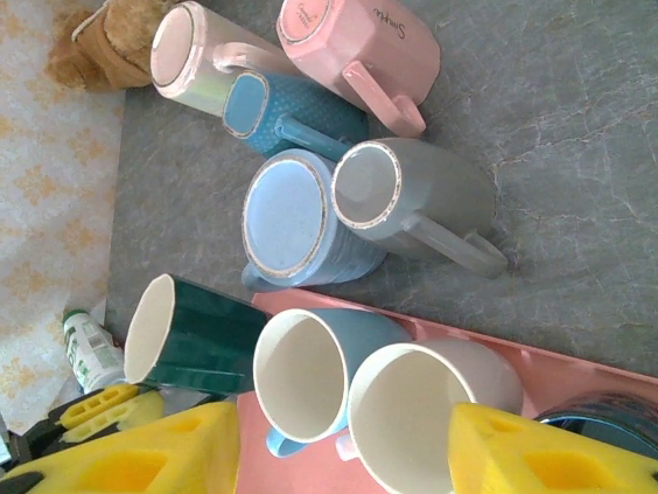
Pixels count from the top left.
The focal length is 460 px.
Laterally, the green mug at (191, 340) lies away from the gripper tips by 0.107 metres to the left.
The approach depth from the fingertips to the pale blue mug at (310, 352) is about 0.184 metres.
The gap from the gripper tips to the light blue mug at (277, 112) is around 0.283 metres.
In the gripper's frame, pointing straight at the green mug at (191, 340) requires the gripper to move down.
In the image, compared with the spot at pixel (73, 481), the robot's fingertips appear higher.
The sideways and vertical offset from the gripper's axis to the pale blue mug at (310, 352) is 0.023 metres to the left and 0.127 metres down.
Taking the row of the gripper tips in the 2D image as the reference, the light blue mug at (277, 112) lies above it.
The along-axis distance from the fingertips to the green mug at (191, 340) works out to 0.192 metres.
